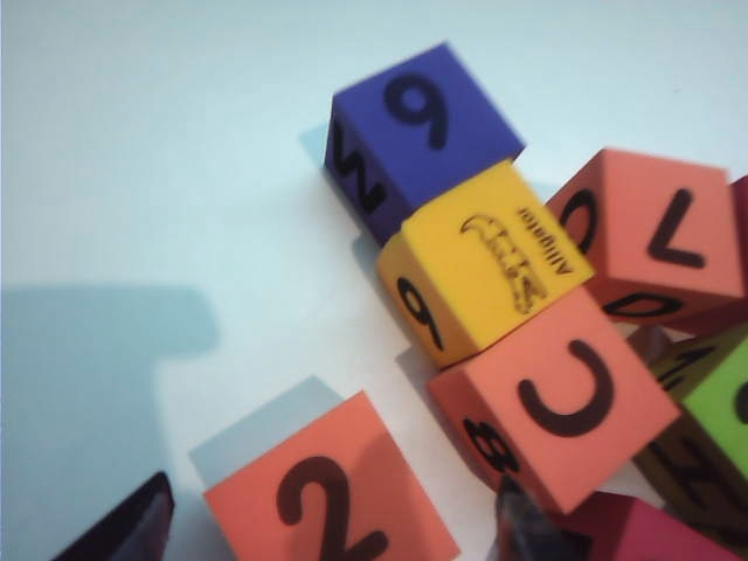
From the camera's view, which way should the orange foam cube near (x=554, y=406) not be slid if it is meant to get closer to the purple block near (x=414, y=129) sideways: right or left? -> right
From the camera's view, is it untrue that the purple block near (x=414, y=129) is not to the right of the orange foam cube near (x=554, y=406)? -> no
